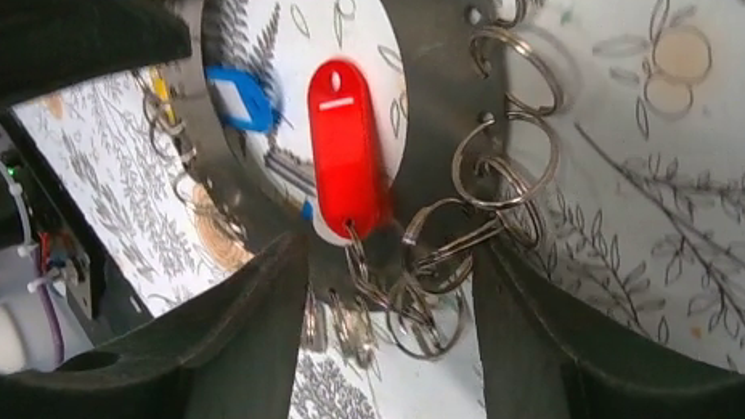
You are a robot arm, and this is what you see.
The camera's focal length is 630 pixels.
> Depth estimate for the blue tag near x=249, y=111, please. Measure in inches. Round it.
Its depth is about 8 inches.
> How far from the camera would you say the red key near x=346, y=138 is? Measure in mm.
I'd estimate 166 millimeters.
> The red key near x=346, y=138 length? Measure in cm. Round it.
5 centimeters.
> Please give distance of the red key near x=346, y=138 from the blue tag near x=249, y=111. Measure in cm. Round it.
Looks like 5 centimeters.
